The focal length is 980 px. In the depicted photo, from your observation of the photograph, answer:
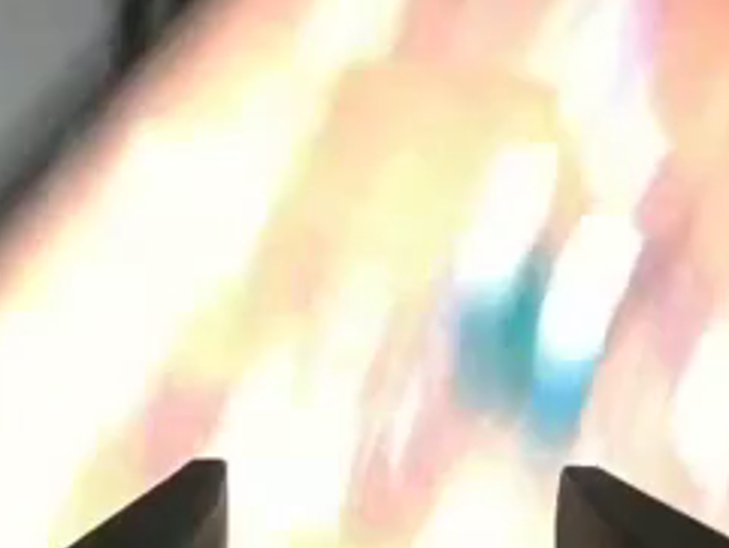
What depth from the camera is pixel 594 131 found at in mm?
481

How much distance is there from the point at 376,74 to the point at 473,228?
0.365 feet

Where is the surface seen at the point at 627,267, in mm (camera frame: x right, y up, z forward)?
(113, 2, 433)

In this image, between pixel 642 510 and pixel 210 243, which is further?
pixel 210 243

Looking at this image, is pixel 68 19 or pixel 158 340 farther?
pixel 68 19

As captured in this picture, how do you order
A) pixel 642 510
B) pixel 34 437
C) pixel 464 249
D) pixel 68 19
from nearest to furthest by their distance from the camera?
pixel 642 510
pixel 34 437
pixel 464 249
pixel 68 19

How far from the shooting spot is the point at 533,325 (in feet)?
1.369

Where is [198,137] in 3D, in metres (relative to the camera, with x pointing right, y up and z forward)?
(-0.084, 0.067, 0.489)

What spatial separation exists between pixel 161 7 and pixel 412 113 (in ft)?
0.498

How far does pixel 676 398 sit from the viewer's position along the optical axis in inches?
15.54

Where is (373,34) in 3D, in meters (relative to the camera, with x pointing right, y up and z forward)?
(0.004, 0.126, 0.530)

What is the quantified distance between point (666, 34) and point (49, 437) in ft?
1.194

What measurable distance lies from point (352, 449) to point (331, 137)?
169mm

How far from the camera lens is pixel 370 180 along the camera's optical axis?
46.8 cm

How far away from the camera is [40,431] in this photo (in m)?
0.393

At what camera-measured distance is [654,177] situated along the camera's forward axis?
463mm

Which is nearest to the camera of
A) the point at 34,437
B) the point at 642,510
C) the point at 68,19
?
the point at 642,510

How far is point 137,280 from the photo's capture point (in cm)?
43.8

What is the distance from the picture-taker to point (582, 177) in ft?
1.525

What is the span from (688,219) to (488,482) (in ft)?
0.522

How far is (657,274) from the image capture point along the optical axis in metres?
0.431

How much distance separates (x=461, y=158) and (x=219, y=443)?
18.2 centimetres

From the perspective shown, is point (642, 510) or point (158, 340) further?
point (158, 340)
